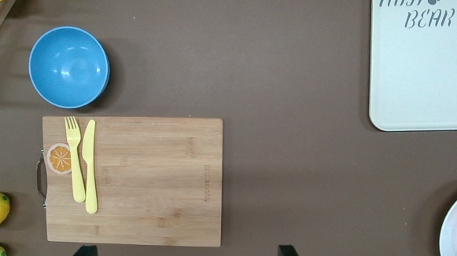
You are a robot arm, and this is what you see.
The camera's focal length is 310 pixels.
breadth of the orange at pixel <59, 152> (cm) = 5
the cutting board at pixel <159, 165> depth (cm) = 55
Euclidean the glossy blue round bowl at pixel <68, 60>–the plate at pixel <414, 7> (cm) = 62
